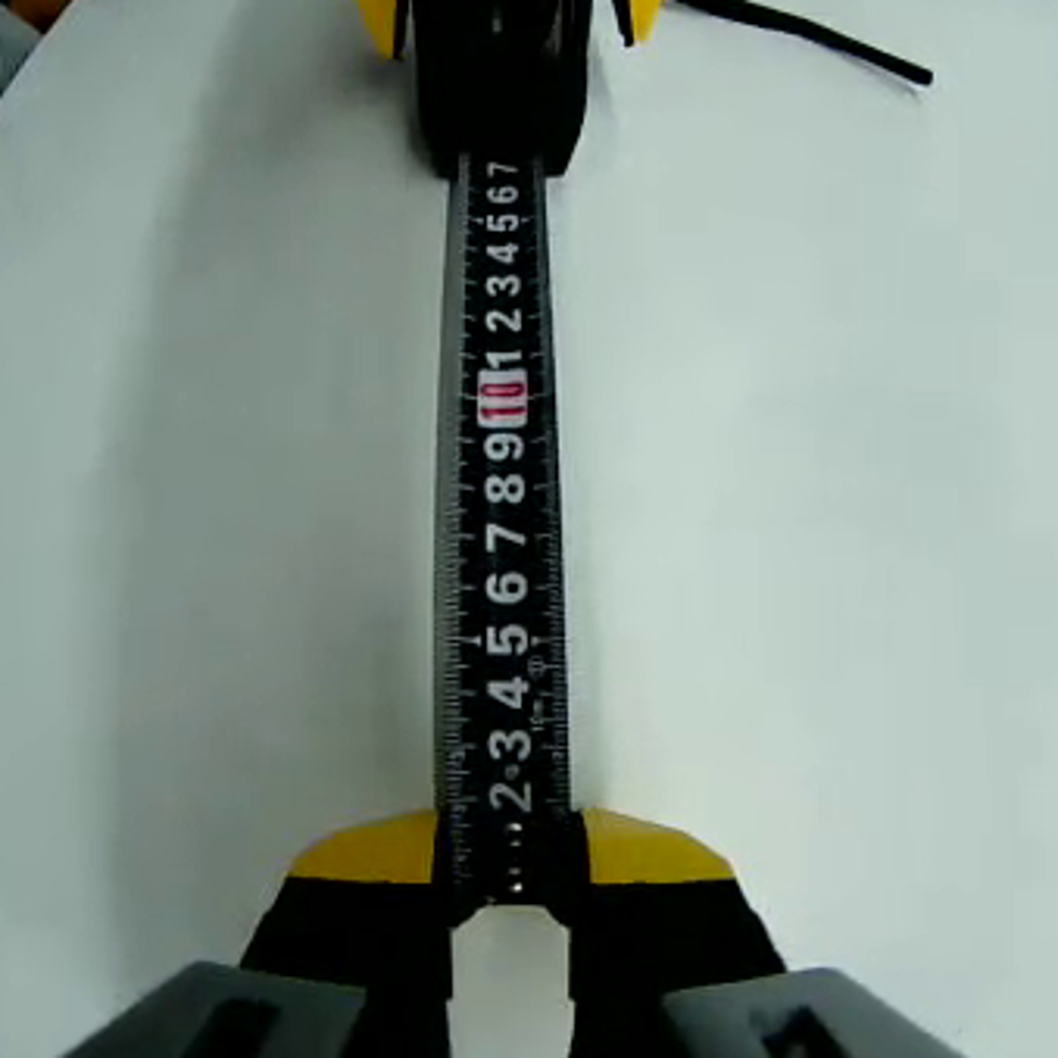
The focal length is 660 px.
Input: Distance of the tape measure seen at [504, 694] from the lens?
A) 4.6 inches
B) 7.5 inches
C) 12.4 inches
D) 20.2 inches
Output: A)
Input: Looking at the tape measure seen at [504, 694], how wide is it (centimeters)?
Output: 2.3 centimeters.
